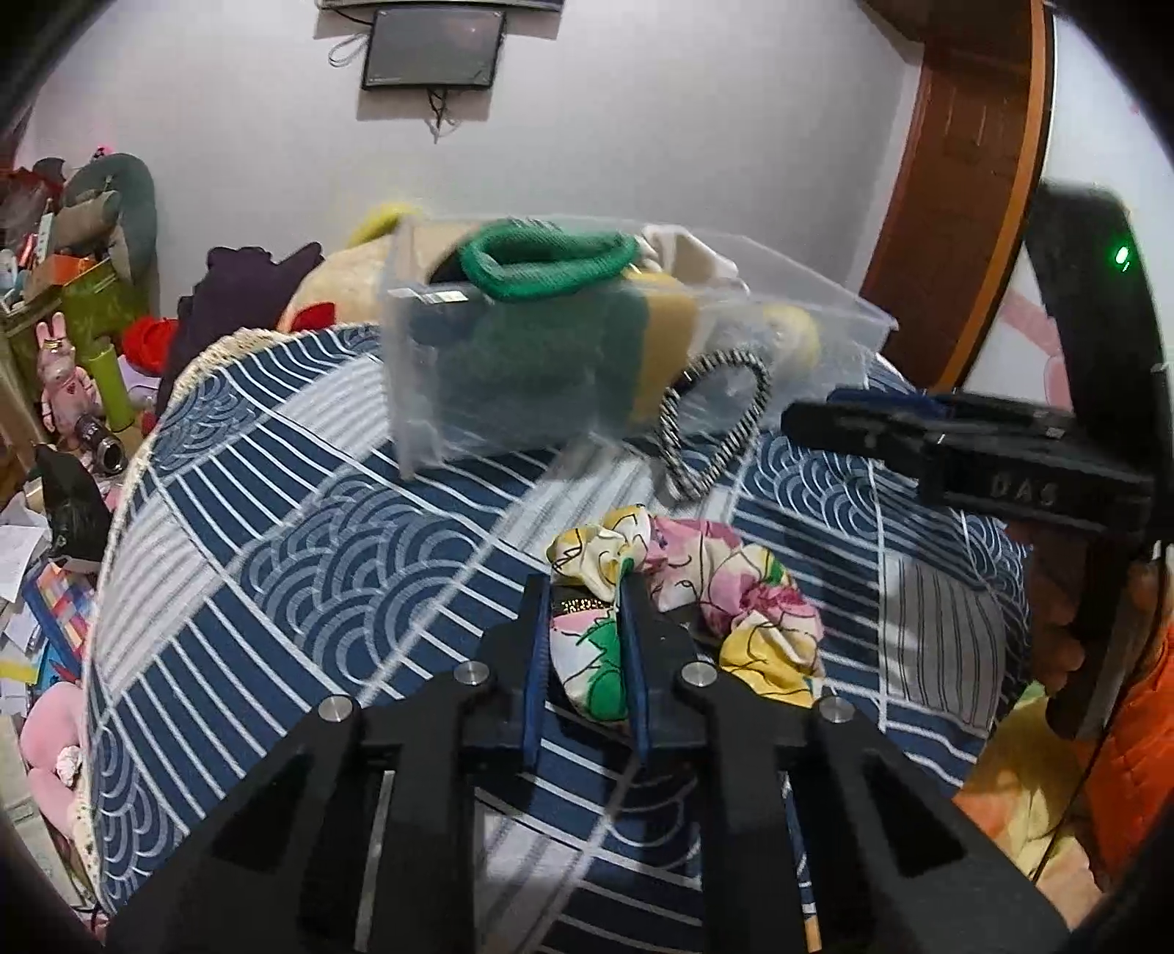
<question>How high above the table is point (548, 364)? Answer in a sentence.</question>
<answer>Relative to the table, the height of point (548, 364) is 1.7 inches.</answer>
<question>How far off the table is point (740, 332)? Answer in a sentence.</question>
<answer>Measured up from the table, point (740, 332) is at 2.2 inches.</answer>
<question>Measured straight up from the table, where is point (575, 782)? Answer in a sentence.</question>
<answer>Measured up from the table, point (575, 782) is at 0.0 inches.</answer>
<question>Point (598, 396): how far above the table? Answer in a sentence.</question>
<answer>Relative to the table, the height of point (598, 396) is 1.0 inches.</answer>
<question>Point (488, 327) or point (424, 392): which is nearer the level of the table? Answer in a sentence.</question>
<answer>Of point (488, 327) and point (424, 392), point (424, 392) is lower.</answer>
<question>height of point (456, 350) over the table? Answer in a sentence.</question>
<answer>Measured up from the table, point (456, 350) is at 2.1 inches.</answer>
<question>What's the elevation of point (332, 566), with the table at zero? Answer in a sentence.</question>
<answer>Measured up from the table, point (332, 566) is at 0.0 inches.</answer>
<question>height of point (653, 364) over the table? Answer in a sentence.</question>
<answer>Relative to the table, the height of point (653, 364) is 1.6 inches.</answer>
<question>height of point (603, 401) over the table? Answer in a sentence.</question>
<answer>Relative to the table, the height of point (603, 401) is 0.9 inches.</answer>
